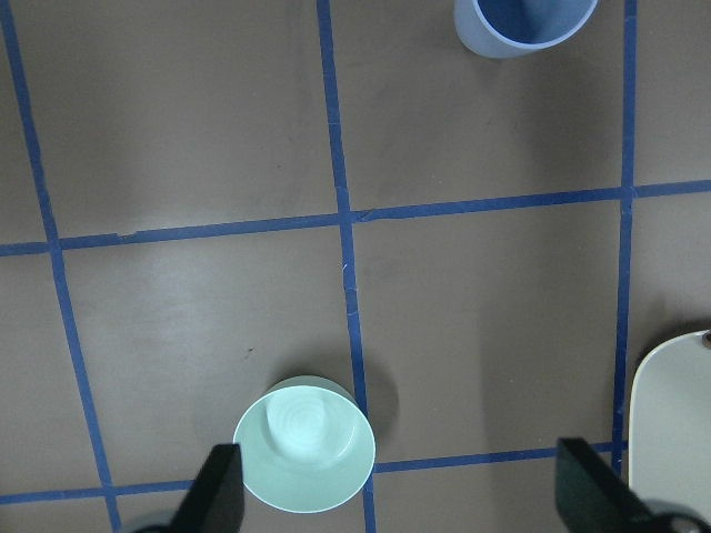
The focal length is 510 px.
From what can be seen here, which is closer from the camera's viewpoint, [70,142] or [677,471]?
[70,142]

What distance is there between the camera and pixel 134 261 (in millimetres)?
434

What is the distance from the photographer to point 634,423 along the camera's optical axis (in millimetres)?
472

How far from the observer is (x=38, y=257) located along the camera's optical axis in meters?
0.432

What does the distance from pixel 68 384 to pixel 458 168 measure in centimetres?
39.2

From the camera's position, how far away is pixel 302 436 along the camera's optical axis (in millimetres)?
474

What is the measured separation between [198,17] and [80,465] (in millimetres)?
412

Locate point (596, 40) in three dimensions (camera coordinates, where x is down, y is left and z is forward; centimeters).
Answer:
(-17.4, -18.3, 40.1)

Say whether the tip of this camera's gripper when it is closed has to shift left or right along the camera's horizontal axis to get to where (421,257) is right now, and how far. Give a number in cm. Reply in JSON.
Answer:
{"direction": "right", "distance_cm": 4.0}

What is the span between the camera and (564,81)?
16.03 inches

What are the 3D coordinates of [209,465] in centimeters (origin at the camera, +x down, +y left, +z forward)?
(5.1, 3.9, 12.9)

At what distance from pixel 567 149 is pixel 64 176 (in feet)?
1.346

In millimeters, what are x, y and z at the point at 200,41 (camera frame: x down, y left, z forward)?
(-171, 125, 396)

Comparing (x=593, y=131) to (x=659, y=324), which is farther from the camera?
(x=659, y=324)

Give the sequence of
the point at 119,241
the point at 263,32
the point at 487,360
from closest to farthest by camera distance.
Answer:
the point at 263,32, the point at 119,241, the point at 487,360

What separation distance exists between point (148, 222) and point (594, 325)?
395 millimetres

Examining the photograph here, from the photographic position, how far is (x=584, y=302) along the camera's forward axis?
0.450 metres

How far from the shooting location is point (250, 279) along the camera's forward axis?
0.440 metres

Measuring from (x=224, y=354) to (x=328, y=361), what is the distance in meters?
0.092

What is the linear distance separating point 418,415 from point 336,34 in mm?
334

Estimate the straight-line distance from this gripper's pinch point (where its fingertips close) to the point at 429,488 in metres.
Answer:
0.368

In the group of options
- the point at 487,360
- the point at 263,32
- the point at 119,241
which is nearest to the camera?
the point at 263,32

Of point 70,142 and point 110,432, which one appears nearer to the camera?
point 70,142

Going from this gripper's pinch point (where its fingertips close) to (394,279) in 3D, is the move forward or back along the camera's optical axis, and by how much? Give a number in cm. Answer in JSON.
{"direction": "forward", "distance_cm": 28.3}

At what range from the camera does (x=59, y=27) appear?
39.2 cm

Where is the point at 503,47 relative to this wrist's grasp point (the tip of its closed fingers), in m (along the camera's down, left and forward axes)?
(-0.197, -0.079, 0.165)

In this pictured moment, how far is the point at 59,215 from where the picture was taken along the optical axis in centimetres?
42.4
